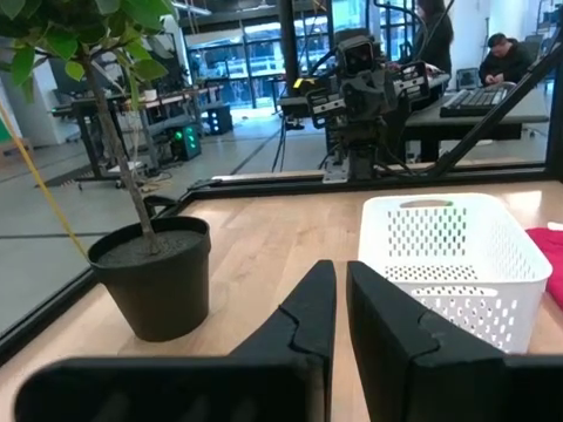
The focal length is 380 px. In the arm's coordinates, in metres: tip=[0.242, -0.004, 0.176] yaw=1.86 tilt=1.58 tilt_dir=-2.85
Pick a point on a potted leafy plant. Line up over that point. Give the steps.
Potted leafy plant: pixel (153, 276)
Where the gripper would land: below the picture
Error right in the picture ≈ -0.162 m
Error up in the picture ≈ 0.208 m
Picture right, in the arm's axes = (cos(yaw), sin(yaw)) = (cos(1.86), sin(1.86)) = (-0.285, 0.958)
Picture up, in the arm's axes = (-sin(yaw), cos(yaw)) = (-0.958, -0.285)
Move = error right · picture right + error up · picture up = -0.162 · (-0.285, 0.958) + 0.208 · (-0.958, -0.285) = (-0.153, -0.214) m
Goal = tip + move = (0.242, -0.004) + (-0.153, -0.214) = (0.089, -0.218) m
Length of the move = √((-0.153)² + (-0.214)²) = 0.263 m
Lined up before the move (within 0.02 m)? 0.263 ≥ 0.02, so no
